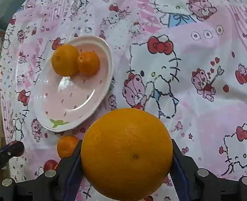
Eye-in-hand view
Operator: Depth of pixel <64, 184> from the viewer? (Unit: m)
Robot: 0.066
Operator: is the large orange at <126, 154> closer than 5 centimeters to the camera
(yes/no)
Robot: no
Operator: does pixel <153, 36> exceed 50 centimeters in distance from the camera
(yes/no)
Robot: no
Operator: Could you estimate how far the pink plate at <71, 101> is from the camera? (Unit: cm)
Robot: 29.1
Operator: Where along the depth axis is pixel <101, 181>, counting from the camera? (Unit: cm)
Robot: 8.3
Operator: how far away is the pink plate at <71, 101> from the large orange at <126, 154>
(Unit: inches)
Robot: 9.2
